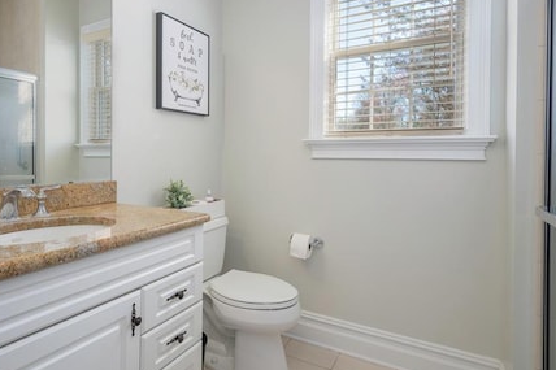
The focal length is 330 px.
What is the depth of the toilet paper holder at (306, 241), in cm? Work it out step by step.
Endpoints: (289, 243), (323, 243)
Physical size ≈ 20.9 cm
Size in the image = 323 - 289 = 34 px
Depth = focal length * physical size / size in the image = 330 * 20.9 / 34 = 202.9 cm
